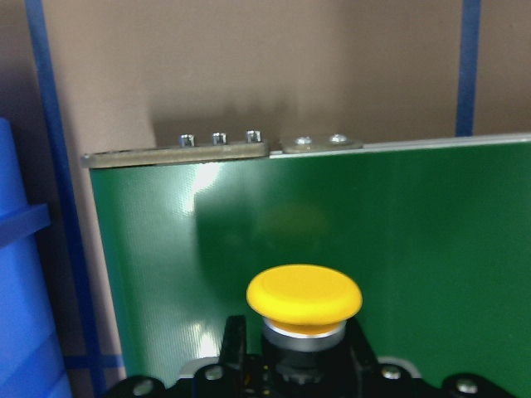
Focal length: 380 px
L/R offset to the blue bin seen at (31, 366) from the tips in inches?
6.0 inches left, roughly.
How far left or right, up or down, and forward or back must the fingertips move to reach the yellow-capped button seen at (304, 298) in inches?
0.0 inches right, 1.0 inches up and 0.9 inches back to get there.
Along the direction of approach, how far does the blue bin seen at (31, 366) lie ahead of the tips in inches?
That'd be 2.4 inches.
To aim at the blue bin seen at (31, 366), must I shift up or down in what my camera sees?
Should be down.
